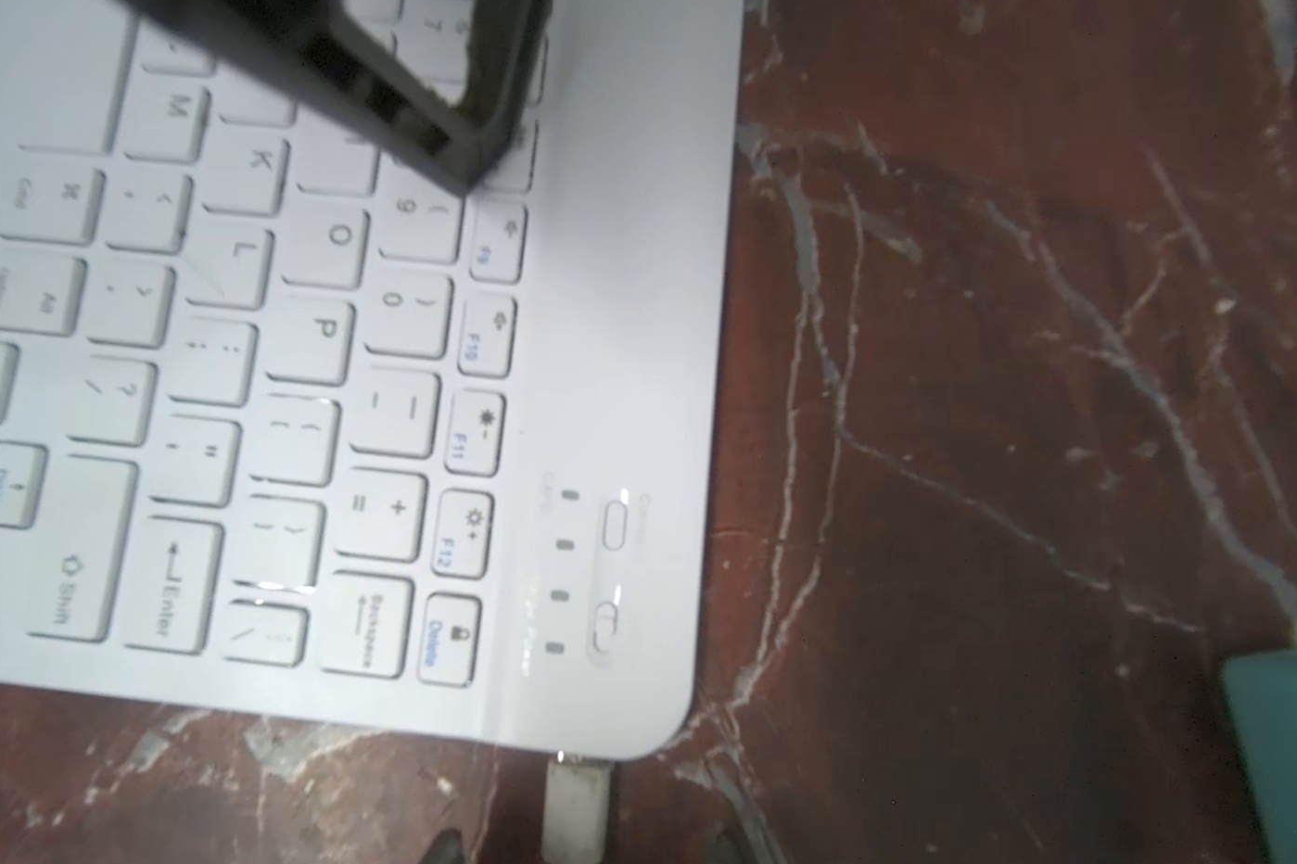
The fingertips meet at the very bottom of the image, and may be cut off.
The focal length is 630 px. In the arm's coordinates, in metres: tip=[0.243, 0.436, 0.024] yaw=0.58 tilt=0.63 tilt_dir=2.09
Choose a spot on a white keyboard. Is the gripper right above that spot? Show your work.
White keyboard: at (282, 435)
Going straight down, the gripper lands at: (581, 850)
Error right in the picture ≈ -0.052 m
Error up in the picture ≈ 0.063 m
Picture right, in the arm's axes = (cos(yaw), sin(yaw)) = (cos(0.58), sin(0.58)) = (0.836, 0.548)
Picture up, in the arm's axes = (-sin(yaw), cos(yaw)) = (-0.548, 0.836)
Move = error right × picture right + error up × picture up = -0.052 × (0.836, 0.548) + 0.063 × (-0.548, 0.836) = (-0.078, 0.024) m
New position = tip + move = (0.243, 0.436) + (-0.078, 0.024) = (0.165, 0.460) m
Distance to move = √((-0.078)² + 0.024²) = 0.082 m
Lined up (within 0.02 m)? 0.082 ≥ 0.02, so no
